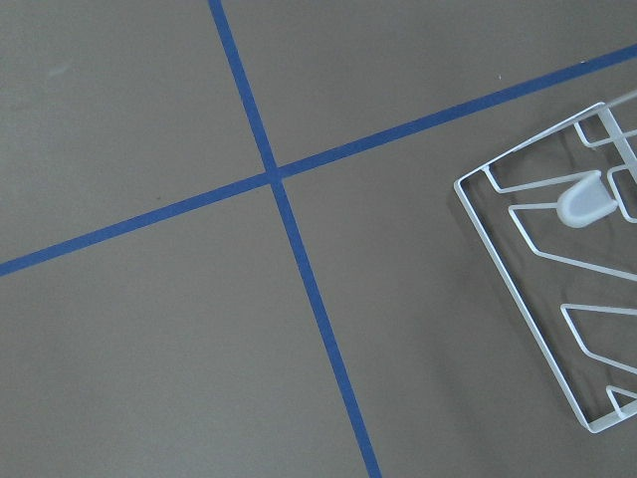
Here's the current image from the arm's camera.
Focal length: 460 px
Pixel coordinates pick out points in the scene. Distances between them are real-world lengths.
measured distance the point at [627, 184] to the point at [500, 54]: 14.7 centimeters.
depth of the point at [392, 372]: 38.4 centimeters.
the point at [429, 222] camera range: 38.0 centimeters.
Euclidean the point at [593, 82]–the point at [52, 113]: 45.0 centimeters.
